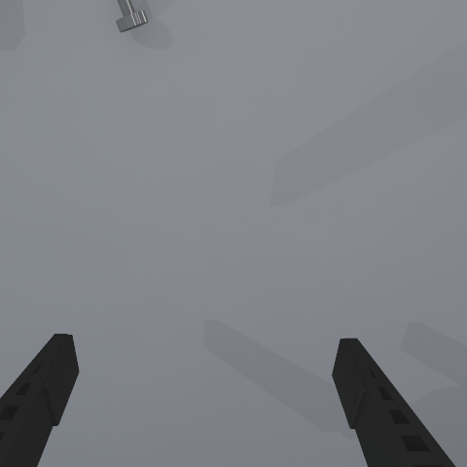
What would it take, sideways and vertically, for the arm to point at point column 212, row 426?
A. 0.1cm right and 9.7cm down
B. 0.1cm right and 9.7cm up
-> A. 0.1cm right and 9.7cm down
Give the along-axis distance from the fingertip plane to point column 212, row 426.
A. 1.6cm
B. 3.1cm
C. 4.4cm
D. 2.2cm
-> C. 4.4cm
